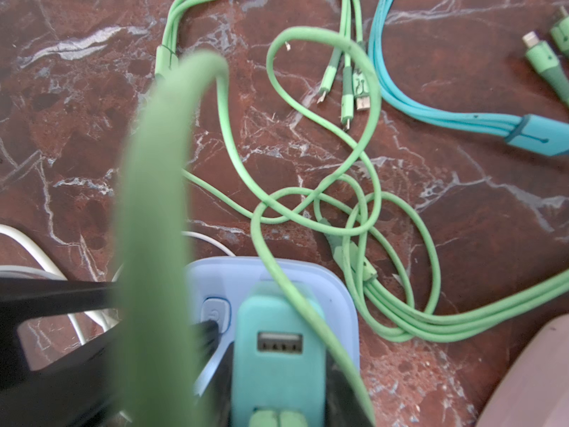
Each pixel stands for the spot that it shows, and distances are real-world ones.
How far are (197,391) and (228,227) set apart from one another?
8.3 cm

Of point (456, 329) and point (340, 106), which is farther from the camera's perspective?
point (340, 106)

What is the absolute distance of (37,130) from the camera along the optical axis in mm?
190

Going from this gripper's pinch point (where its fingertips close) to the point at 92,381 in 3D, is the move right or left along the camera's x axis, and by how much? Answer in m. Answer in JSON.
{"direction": "left", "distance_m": 0.048}

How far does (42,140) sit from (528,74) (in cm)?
33.8

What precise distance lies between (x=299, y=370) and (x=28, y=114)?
280 mm

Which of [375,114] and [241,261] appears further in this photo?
[375,114]

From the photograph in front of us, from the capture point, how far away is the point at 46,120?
0.190m

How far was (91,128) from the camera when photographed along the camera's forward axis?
0.597ft

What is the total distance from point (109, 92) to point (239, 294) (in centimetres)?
18.4

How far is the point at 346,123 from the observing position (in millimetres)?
149

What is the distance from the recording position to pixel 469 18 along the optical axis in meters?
0.150

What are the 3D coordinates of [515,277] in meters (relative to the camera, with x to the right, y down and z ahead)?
(0.120, 0.031, 0.131)

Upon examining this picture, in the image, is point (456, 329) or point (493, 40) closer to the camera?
point (456, 329)

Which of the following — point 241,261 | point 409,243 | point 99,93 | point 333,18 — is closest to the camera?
point 241,261

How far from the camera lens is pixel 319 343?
6.6cm

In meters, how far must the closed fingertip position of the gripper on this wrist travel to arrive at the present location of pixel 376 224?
0.088

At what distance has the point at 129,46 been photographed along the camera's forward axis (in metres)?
0.186

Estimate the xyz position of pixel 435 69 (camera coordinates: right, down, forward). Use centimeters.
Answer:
(9.1, -8.1, 14.9)

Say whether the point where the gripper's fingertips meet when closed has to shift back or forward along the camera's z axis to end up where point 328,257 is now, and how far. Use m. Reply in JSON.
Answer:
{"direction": "forward", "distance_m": 0.051}

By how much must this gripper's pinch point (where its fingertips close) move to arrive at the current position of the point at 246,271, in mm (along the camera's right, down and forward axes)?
(-14, -24, 23)

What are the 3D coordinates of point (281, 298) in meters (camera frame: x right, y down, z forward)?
(-0.001, 0.023, 0.069)

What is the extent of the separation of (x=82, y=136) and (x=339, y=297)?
21.7 centimetres

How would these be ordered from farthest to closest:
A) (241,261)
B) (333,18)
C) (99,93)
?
(99,93) > (333,18) > (241,261)

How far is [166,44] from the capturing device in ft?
0.559

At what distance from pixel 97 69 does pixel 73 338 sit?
19.2 cm

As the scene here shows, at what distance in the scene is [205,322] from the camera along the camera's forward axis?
0.113 meters
